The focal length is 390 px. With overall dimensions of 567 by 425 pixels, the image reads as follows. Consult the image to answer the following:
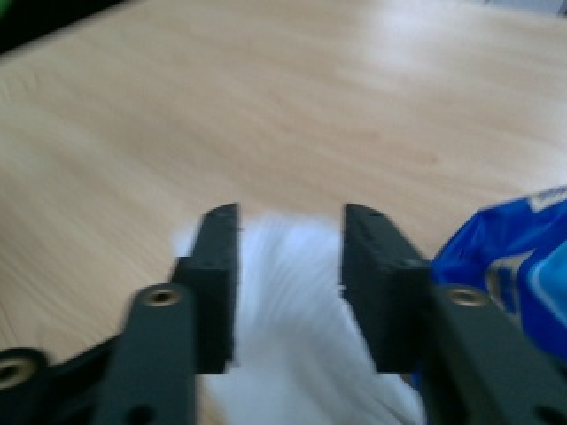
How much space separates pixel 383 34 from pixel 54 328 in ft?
1.17

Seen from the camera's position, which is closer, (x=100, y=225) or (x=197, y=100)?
(x=100, y=225)

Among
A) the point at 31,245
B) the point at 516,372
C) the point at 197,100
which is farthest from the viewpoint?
the point at 197,100

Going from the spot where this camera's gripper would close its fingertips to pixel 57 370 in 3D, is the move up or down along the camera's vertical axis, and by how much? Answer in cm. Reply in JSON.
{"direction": "down", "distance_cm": 1.9}

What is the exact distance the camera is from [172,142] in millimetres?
274

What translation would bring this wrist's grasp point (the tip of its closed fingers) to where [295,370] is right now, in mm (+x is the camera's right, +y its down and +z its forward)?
(3, 61, 52)

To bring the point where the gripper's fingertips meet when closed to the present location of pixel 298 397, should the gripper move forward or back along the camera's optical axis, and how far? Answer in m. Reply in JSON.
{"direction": "forward", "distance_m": 0.045}

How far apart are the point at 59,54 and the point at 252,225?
0.32 metres

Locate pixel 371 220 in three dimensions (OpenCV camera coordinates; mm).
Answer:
(21, 2, 95)

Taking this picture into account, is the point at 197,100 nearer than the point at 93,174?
No

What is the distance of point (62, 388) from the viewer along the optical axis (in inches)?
2.28

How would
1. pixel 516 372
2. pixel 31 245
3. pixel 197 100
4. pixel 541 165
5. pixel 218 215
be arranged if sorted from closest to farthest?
pixel 516 372, pixel 218 215, pixel 31 245, pixel 541 165, pixel 197 100

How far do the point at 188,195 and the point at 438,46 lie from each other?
10.23 inches

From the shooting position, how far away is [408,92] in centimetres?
29.9

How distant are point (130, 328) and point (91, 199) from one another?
207mm

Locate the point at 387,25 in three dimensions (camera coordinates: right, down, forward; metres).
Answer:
(0.100, -0.181, 0.378)

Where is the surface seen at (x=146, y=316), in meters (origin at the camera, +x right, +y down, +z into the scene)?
(-0.023, 0.017, 0.062)

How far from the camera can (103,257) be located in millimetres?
209

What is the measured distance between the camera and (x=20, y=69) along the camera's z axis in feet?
1.19

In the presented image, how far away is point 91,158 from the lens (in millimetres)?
267

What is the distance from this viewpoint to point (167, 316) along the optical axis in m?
0.06

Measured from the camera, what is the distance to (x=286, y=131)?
275 millimetres

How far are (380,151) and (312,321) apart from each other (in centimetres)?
12.9

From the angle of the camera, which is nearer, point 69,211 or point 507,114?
point 69,211

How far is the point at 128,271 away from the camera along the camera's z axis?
0.20 m

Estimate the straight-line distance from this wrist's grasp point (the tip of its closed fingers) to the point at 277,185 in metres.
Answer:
0.13

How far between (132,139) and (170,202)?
7.9cm
